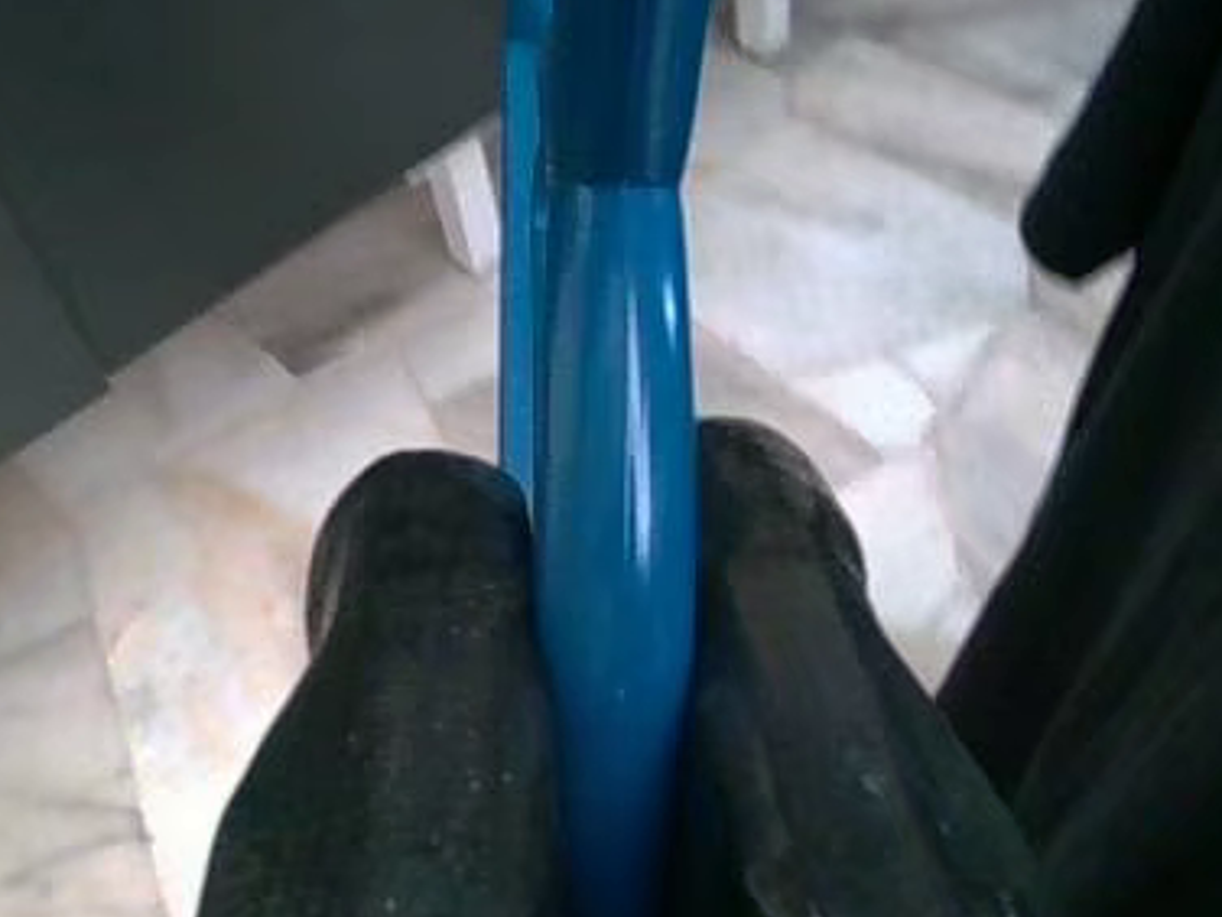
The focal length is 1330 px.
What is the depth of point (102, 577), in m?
1.049
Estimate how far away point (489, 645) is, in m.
0.072
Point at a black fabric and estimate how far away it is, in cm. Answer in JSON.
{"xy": [349, 843], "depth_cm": 5.9}
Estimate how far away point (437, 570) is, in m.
0.077
